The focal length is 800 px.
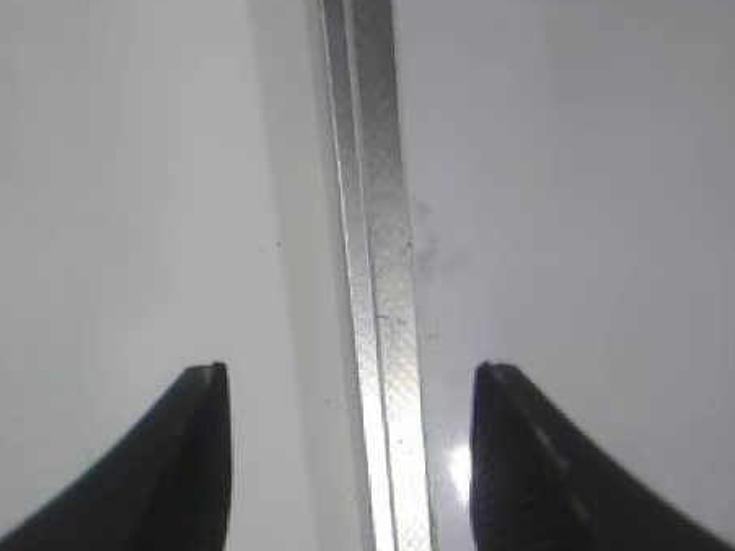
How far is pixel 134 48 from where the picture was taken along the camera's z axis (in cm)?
17.3

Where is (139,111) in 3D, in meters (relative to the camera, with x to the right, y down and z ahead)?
(-0.052, -0.037, 0.179)

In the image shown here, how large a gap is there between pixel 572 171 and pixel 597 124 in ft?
0.041

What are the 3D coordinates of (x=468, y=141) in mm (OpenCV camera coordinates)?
(24, -32, 188)

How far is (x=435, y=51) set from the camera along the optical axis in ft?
0.585

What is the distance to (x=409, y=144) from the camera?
0.612 ft

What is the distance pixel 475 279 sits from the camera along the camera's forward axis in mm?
203

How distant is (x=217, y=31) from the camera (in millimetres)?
173

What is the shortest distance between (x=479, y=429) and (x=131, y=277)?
0.365 ft

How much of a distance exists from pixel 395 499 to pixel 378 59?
0.396ft

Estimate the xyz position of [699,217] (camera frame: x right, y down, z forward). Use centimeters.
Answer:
(8.2, -1.5, 20.2)

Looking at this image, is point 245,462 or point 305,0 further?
point 245,462

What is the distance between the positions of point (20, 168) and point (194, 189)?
4.0 cm

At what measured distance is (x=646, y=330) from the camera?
0.214 m

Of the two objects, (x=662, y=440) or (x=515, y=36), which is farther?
(x=662, y=440)

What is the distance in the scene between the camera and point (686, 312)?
0.697ft

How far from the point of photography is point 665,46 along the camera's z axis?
0.601 feet

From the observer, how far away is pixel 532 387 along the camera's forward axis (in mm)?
110

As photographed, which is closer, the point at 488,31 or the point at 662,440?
the point at 488,31

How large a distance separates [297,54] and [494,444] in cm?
10.5

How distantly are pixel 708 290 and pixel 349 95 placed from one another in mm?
106
